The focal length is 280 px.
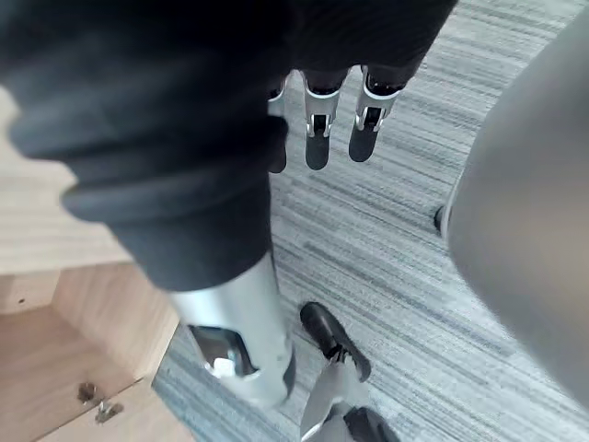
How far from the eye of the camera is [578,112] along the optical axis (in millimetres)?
105

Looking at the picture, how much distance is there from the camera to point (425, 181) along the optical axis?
21.59 inches

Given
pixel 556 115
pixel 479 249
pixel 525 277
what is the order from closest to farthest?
pixel 556 115 < pixel 525 277 < pixel 479 249

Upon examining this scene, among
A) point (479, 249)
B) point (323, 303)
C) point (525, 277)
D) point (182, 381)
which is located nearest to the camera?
point (525, 277)

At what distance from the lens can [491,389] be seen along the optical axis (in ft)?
1.693

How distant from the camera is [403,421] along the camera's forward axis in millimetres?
568

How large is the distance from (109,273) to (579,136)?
839 millimetres

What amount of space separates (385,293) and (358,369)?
6.32 inches

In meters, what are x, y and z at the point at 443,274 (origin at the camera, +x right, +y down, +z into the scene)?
(0.306, 0.084, 0.541)

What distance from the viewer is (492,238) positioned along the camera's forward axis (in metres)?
0.147

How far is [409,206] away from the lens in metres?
0.558

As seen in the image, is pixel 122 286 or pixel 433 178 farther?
pixel 122 286

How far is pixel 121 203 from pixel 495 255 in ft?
0.567

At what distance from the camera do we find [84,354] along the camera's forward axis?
686 millimetres

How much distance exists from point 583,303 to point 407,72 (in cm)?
12.3

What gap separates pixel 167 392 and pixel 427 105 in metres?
0.929

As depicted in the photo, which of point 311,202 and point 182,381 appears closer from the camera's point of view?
point 311,202

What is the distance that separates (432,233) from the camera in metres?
0.546

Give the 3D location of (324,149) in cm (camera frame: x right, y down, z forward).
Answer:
(2.9, -6.1, 20.7)

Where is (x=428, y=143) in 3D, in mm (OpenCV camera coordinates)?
(279, -173, 546)

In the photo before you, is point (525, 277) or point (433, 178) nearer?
point (525, 277)

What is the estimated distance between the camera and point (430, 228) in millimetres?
546

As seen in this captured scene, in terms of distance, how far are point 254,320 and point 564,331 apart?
0.150 metres
